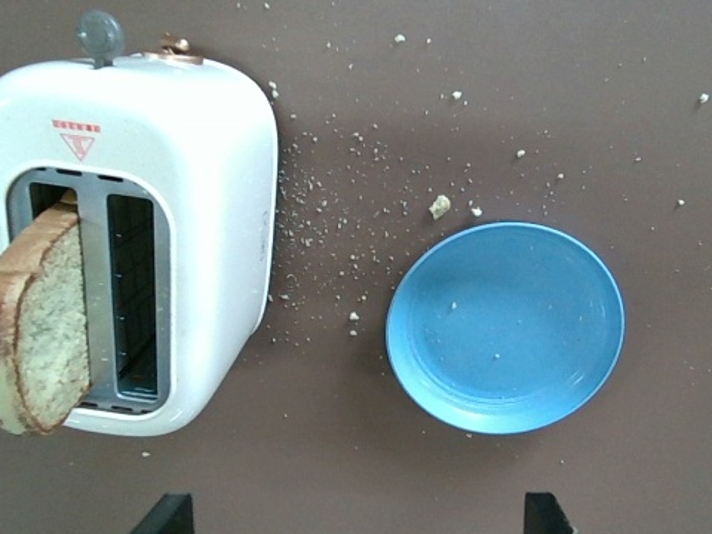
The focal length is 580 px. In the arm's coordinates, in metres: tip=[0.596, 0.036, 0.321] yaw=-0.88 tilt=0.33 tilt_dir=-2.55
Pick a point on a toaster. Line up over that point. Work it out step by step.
Toaster: at (198, 238)
Spot straight below the gripper: (396, 201)
Error right in the picture: about -0.104 m
Error up in the picture: about 0.024 m, after correcting for the viewing angle (in raw pixels, the point is below the landing spot)
Picture right, in the arm's axes = (cos(yaw), sin(yaw)) = (cos(-0.88), sin(-0.88)) = (0.637, -0.771)
Picture up, in the arm's axes = (-sin(yaw), cos(yaw)) = (0.771, 0.637)
Move = error right * picture right + error up * picture up = -0.104 * (0.637, -0.771) + 0.024 * (0.771, 0.637) = (-0.048, 0.095) m
Target = tip + move = (0.596, 0.036) + (-0.048, 0.095) = (0.548, 0.131) m
Length of the move = sqrt((-0.048)^2 + 0.095^2) = 0.106 m
Lined up to begin with (within 0.02 m)? 0.106 >= 0.02, so no
